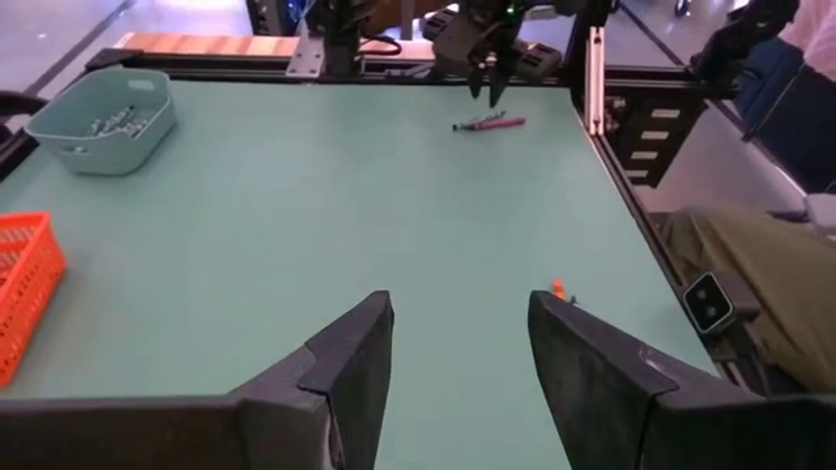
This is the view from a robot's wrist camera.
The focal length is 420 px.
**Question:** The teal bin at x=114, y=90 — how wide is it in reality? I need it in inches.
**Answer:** Approx. 6.4 inches.

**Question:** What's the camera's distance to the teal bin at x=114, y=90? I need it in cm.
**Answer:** Approx. 54.7 centimeters.

